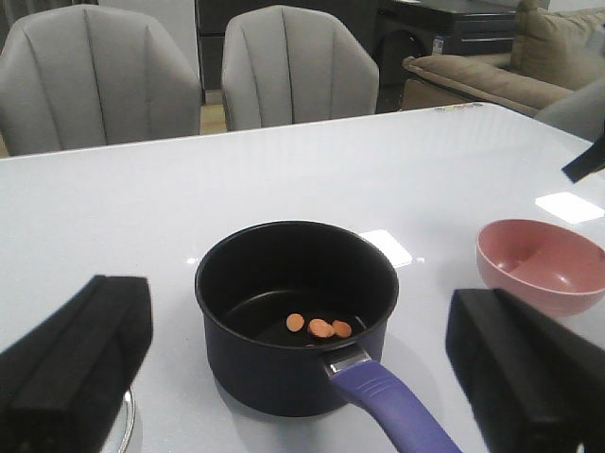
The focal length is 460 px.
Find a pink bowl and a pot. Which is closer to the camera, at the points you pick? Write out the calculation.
Pink bowl: pixel (536, 260), depth ≈ 52.7 cm
Pot: pixel (271, 271), depth ≈ 47.0 cm
Depths: 47.0 < 52.7
Closer: pot
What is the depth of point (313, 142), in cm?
84.8
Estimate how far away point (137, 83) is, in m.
1.158
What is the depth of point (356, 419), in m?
0.367
